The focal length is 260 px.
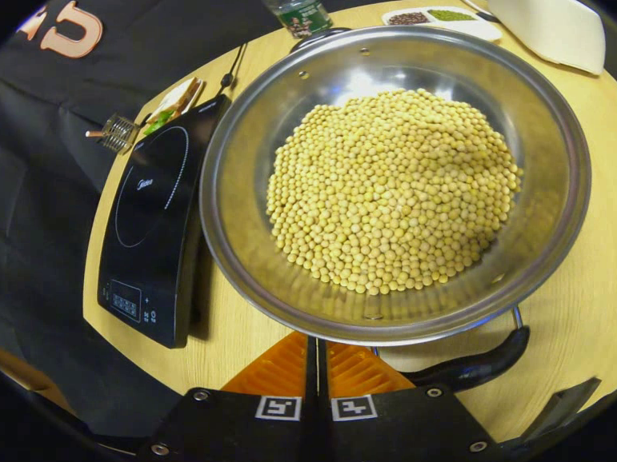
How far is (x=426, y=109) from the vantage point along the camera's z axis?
174mm

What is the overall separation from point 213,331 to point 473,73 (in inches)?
14.11

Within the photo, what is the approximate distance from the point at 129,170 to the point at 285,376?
1.425 feet

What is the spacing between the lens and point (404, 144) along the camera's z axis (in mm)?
177

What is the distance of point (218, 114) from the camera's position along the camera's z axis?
26.6 centimetres

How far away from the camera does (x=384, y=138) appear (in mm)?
186

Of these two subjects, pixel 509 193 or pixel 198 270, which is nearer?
pixel 509 193

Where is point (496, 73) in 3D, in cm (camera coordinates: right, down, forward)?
(13.7, -12.7, 11.3)

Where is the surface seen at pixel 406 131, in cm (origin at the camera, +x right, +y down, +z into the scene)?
(7.8, -8.8, 17.7)

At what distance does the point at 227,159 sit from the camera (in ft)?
0.68

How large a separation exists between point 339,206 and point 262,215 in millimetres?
70

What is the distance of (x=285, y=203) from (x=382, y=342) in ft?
0.49

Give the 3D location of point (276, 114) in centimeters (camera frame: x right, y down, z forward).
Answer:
(-3.2, -12.7, 22.4)

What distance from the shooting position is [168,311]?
0.20 meters

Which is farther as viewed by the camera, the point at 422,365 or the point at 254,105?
the point at 254,105

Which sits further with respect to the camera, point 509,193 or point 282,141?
point 282,141

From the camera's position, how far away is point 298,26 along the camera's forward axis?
213mm

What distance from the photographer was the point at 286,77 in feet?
0.65

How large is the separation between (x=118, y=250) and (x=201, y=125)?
0.22 m

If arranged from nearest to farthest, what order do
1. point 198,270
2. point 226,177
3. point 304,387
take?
point 304,387, point 226,177, point 198,270

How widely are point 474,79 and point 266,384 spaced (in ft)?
0.84

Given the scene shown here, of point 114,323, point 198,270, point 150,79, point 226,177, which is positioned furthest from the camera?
point 150,79

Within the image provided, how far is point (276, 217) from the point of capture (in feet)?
0.71
